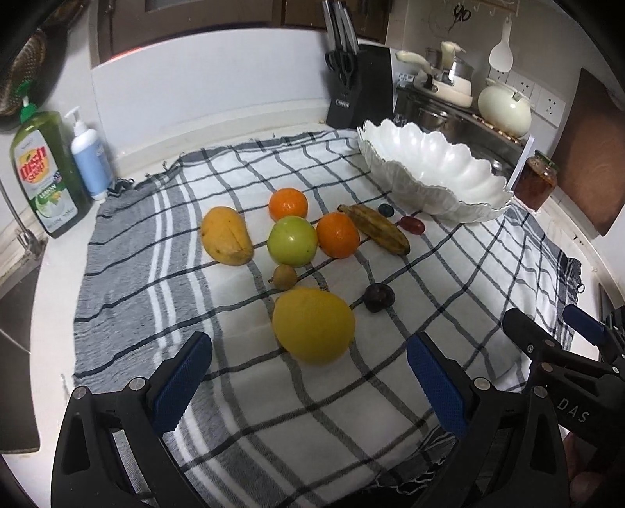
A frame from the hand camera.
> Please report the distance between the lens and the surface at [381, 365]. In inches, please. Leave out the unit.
7.2
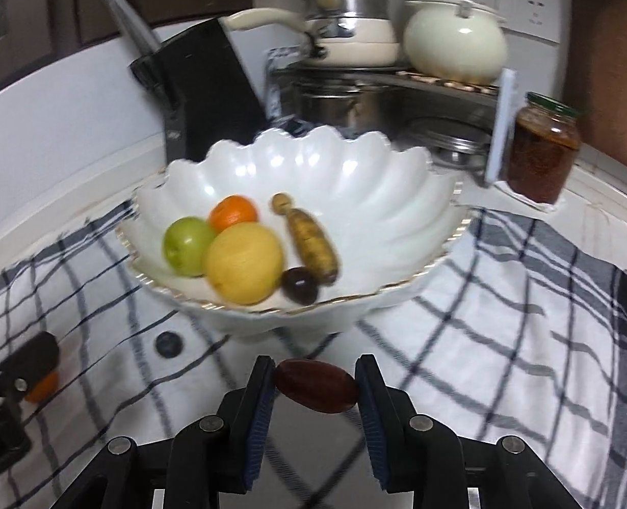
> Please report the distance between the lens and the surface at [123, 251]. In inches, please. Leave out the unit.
12.0
